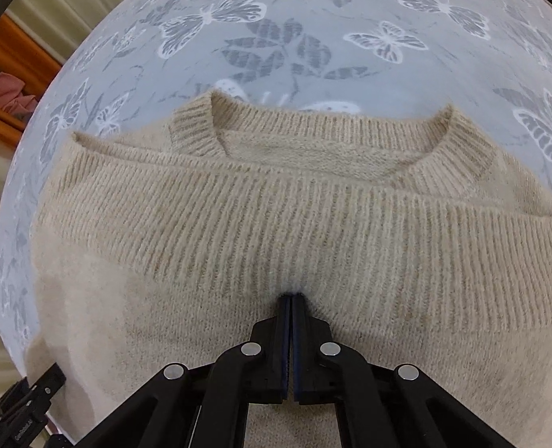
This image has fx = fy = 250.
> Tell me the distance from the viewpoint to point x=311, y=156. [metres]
about 0.126 metres
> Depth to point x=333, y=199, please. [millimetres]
about 111 millimetres
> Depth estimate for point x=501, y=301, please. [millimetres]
about 73 millimetres
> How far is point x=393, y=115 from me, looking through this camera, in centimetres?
about 13.0 centimetres
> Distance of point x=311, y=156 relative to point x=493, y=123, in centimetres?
about 13.9 centimetres
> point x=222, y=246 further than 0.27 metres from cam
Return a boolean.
false
